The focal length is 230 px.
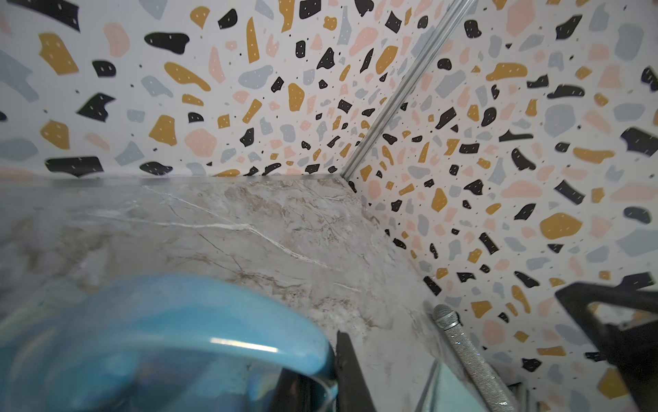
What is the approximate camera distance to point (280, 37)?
1.269ft

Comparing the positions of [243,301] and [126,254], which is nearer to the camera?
[243,301]

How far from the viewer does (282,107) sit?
19.27 inches

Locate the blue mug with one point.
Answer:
(160, 321)

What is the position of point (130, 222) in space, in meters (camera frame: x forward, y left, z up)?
(0.338, 0.284, -0.008)

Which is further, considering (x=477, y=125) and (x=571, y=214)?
(x=477, y=125)

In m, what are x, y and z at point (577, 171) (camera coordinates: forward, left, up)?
(0.498, -0.545, 0.092)

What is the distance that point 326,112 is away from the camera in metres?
0.578

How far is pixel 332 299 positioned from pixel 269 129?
0.364 meters

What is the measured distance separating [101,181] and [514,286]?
0.889m

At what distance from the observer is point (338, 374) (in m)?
0.072

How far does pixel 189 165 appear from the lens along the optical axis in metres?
0.457

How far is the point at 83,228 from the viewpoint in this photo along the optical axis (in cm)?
30.3

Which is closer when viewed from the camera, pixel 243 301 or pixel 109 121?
pixel 243 301

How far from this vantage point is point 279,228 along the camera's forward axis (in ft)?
1.595

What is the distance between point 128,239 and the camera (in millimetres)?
322

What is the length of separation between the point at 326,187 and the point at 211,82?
0.387 metres

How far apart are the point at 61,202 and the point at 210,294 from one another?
408 millimetres
